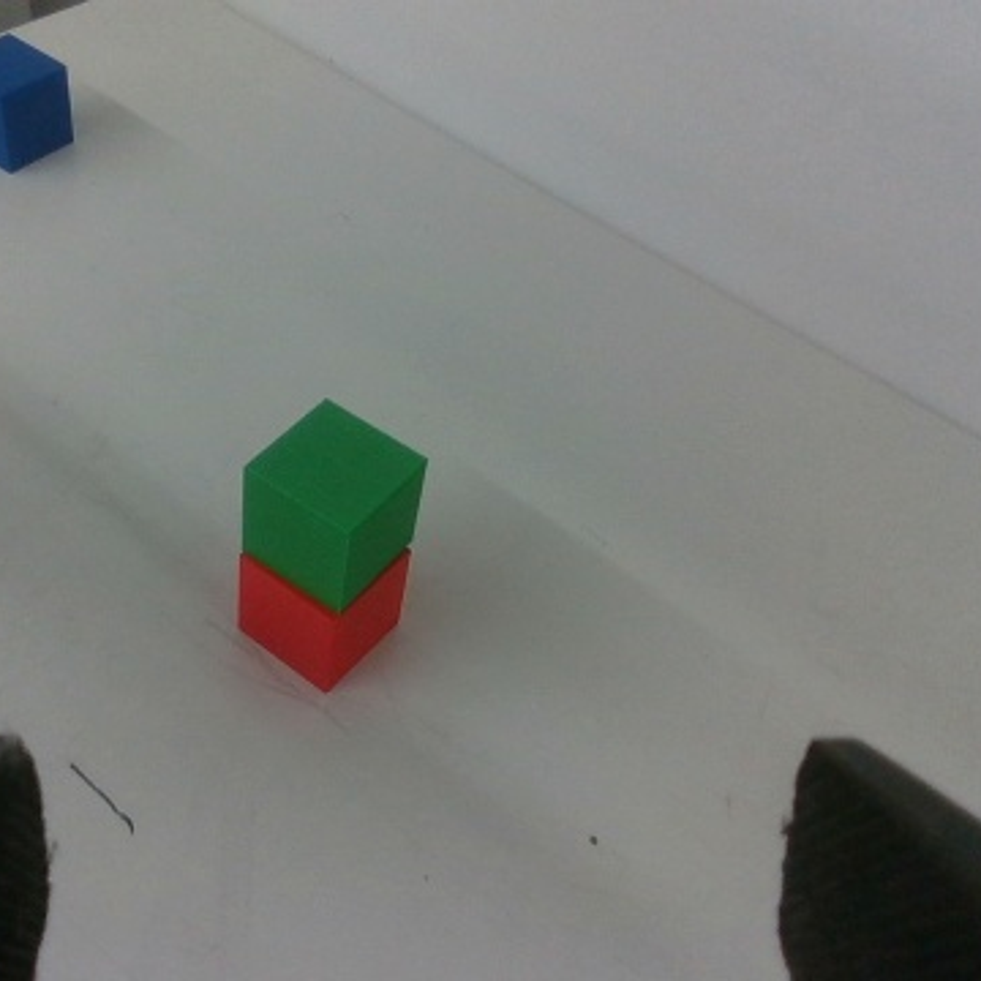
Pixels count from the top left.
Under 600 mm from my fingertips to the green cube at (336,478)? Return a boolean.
true
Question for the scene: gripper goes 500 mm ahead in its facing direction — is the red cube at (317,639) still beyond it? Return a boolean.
false
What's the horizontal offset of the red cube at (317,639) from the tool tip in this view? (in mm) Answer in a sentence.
The side-to-side move that centers the gripper on the red cube at (317,639) is 22 mm to the left.
